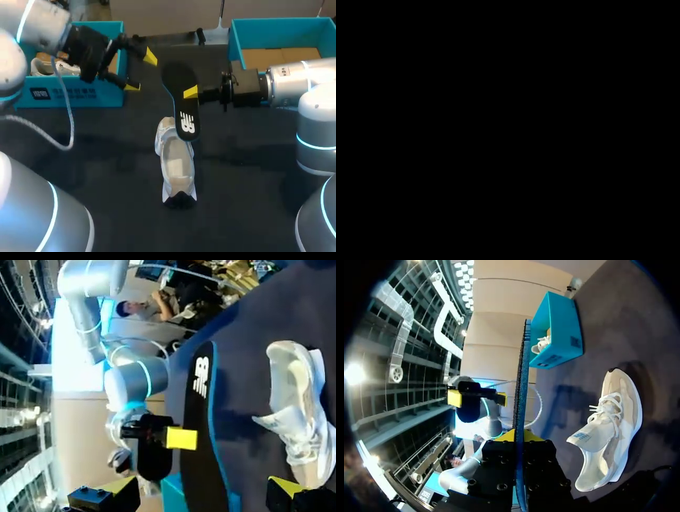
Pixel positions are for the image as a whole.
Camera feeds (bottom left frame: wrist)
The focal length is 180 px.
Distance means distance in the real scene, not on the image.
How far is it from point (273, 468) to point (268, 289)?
497mm

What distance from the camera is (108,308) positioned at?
167.4cm

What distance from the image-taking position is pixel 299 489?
0.056m

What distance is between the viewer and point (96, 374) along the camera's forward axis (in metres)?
1.954

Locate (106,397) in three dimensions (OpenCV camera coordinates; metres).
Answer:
(-0.829, 0.131, 2.330)

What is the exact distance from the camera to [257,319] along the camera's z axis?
451 mm

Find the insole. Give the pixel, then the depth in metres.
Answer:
(203,450), 0.177 metres

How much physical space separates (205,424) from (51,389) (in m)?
2.499

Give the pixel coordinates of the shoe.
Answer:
(302, 412)

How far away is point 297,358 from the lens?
11.11 inches

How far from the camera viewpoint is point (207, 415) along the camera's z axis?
18.0 cm

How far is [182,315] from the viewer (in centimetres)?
193.9

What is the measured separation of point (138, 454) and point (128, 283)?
106.60 inches

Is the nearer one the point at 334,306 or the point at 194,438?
the point at 194,438

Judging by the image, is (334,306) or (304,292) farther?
(304,292)

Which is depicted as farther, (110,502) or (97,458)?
(97,458)

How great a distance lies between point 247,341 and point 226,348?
0.104 m

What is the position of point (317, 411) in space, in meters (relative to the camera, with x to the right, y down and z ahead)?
(0.228, 0.031, 0.203)

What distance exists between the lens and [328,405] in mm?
237
